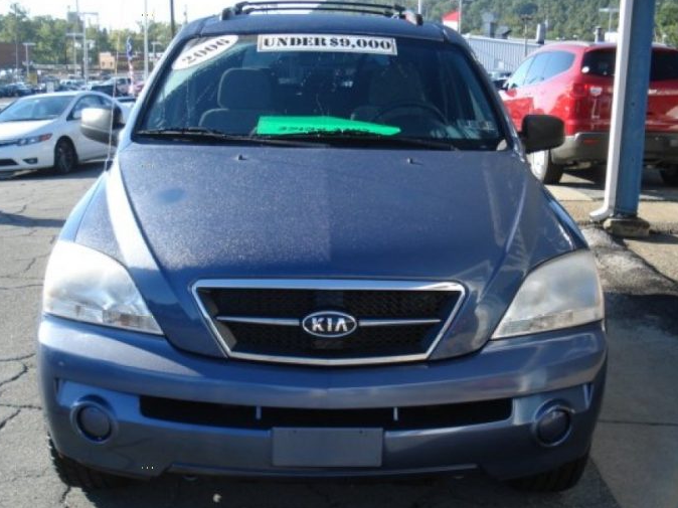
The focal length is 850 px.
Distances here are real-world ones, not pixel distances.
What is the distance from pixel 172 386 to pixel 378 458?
65cm

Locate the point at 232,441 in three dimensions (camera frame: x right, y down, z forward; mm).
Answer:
(-316, 557, 2516)

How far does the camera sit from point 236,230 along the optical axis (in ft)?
9.35

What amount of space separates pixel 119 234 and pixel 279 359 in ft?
2.46

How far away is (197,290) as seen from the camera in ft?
8.67

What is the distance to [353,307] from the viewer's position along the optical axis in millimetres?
2644

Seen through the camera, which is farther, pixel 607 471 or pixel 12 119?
pixel 12 119

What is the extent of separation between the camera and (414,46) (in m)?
4.31

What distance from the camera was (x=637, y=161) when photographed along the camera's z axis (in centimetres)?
775

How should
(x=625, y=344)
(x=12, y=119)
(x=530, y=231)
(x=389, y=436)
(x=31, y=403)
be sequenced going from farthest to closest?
(x=12, y=119) → (x=625, y=344) → (x=31, y=403) → (x=530, y=231) → (x=389, y=436)

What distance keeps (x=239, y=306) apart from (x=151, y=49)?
69.1 m

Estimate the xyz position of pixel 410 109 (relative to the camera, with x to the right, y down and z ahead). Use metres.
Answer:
(0.34, -0.69, 4.07)

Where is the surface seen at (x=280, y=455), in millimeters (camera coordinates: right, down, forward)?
(-176, 601, 2524)

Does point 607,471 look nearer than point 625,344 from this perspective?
Yes

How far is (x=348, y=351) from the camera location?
8.62 feet

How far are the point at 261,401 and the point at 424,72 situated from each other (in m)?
2.28

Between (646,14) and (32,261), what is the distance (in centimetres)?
579

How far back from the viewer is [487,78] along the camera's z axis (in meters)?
4.22

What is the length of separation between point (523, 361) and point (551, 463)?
378 mm

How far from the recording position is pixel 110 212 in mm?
3077

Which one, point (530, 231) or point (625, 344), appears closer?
point (530, 231)

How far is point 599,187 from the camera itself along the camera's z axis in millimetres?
10864

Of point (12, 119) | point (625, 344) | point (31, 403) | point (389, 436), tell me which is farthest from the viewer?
point (12, 119)
